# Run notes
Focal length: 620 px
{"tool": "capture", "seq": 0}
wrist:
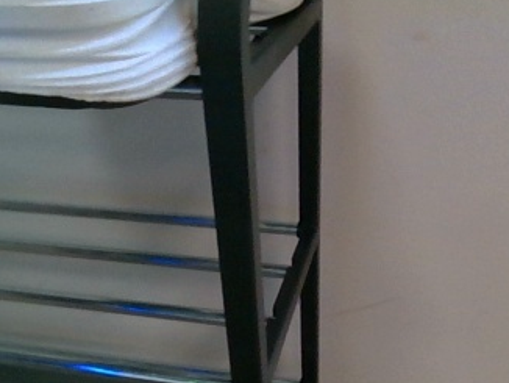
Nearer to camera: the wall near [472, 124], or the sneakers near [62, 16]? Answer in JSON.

{"result": "sneakers"}

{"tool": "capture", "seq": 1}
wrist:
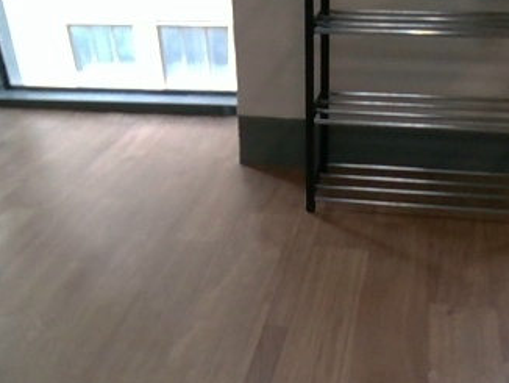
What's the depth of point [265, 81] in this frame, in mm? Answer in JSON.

{"result_mm": 1362}

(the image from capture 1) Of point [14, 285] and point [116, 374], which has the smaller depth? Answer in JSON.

{"result": "point [116, 374]"}

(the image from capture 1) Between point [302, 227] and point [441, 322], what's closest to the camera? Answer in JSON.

{"result": "point [441, 322]"}

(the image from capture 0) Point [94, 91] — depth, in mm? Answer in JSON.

{"result_mm": 243}

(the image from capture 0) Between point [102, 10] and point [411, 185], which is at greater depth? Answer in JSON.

{"result": "point [411, 185]"}

